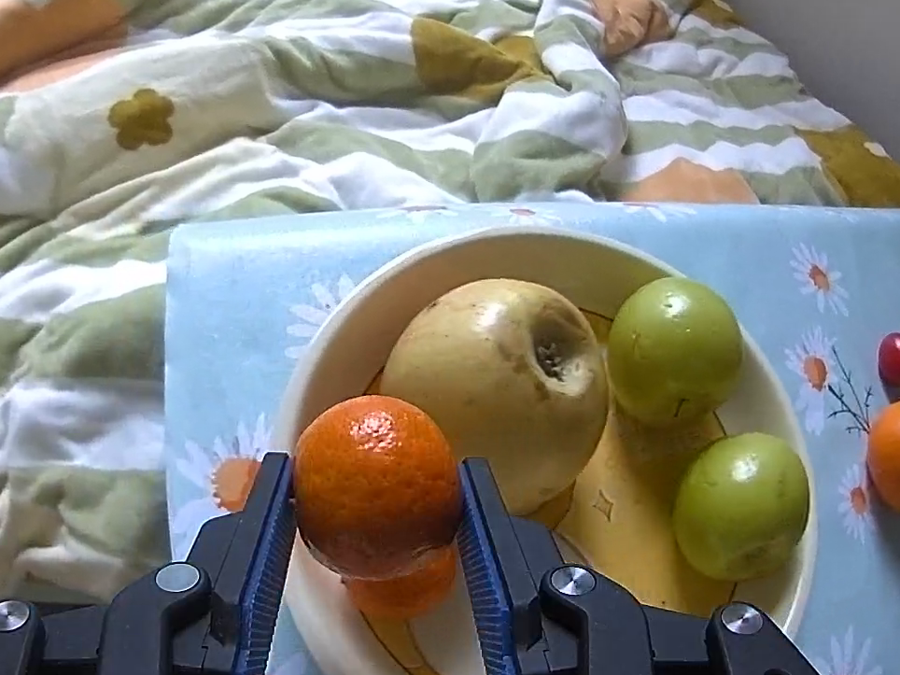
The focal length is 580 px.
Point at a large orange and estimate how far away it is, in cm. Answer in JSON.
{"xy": [378, 493], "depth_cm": 9.6}
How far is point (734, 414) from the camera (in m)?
0.20
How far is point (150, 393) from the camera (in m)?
0.37
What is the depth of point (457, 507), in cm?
10.4
